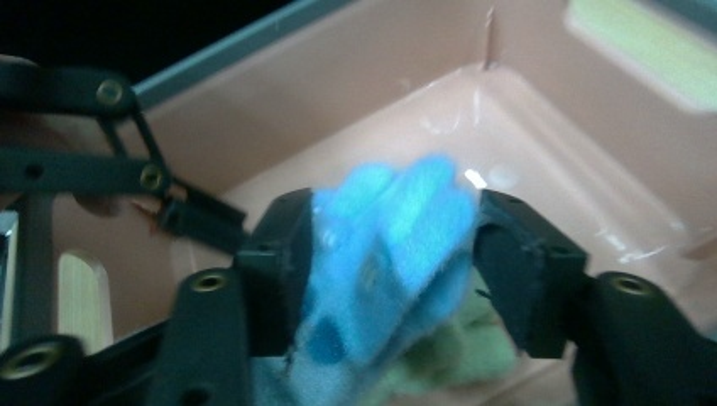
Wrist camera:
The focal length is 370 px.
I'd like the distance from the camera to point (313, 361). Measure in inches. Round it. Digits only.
4
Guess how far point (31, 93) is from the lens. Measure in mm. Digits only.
134
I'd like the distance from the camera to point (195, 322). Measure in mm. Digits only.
59
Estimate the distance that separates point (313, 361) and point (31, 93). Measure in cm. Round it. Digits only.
14
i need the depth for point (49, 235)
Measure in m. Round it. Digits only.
0.16
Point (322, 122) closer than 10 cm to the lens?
nope
